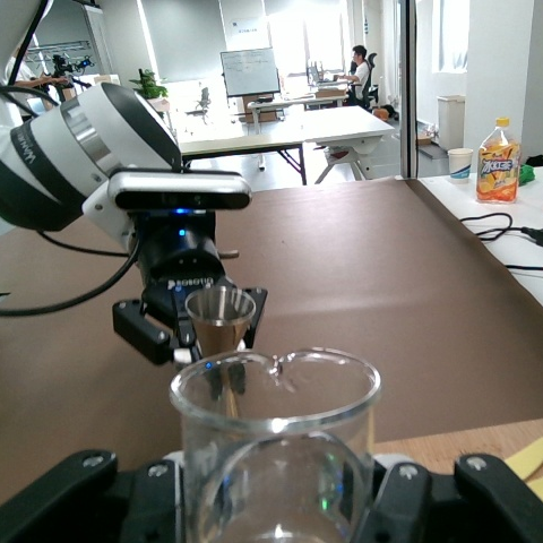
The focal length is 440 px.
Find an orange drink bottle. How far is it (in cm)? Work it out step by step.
Pixel: (498, 170)
Endpoints: (496, 201), (502, 117)
Size in pixels = √((502 − 496)² + (201 − 117)²) = 84 px
Actual size ≈ 19.7 cm
Distance = focal length × actual size / size in pixels = 440 × 19.7 / 84 = 103.2 cm
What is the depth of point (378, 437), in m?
0.441
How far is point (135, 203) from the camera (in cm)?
31.5
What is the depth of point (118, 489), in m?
0.109
